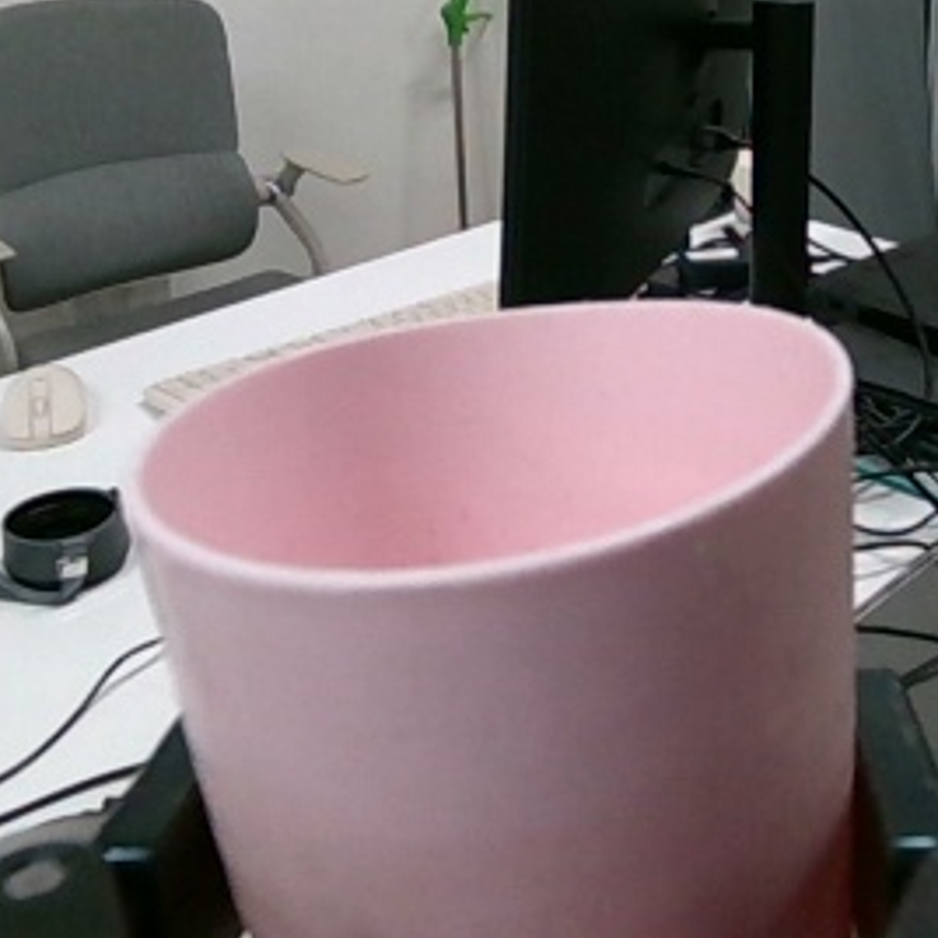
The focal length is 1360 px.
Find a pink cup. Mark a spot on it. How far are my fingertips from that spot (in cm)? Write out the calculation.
Where the fingertips would meet: at (560, 789), depth ≈ 16.4 cm
Pink cup: at (498, 579), depth ≈ 9.7 cm
Forward = object depth − fingertip depth = 9.7 − 16.4 = -6.7 cm
Right of the fingertips ≈ 0.0 cm
Down from the fingertips ≈ -4.1 cm
Total distance = √(forward² + right² + down²) = √((-6.7)² + 0.0² + (-4.1)²) = 7.9 cm
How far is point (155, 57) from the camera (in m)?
2.084
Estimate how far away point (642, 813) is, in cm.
10.7
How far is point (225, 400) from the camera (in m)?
0.138
